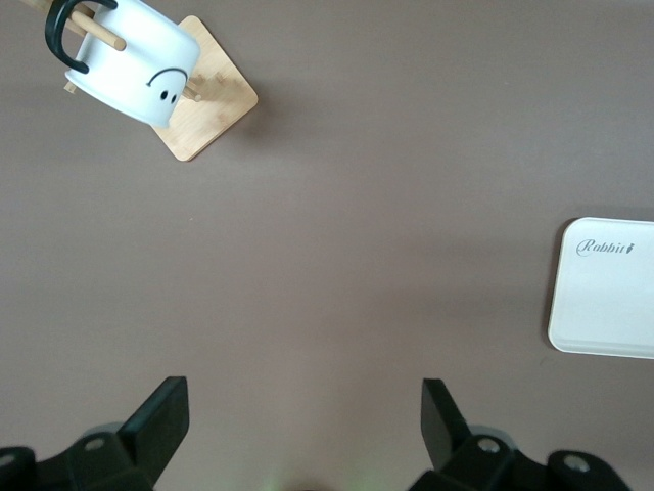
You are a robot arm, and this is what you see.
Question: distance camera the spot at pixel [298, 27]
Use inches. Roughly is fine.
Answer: It's about 24 inches away.

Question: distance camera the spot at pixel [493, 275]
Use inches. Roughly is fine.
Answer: It's about 25 inches away.

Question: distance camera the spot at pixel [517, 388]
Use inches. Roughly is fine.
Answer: It's about 26 inches away.

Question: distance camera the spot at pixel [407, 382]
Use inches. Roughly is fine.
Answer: It's about 26 inches away.

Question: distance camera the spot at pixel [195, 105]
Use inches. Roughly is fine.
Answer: It's about 24 inches away.

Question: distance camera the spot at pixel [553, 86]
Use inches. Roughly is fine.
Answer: It's about 23 inches away.

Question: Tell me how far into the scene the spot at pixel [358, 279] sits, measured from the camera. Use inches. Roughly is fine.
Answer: Maybe 26 inches.

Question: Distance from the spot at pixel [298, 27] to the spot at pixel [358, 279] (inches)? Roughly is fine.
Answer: 16 inches

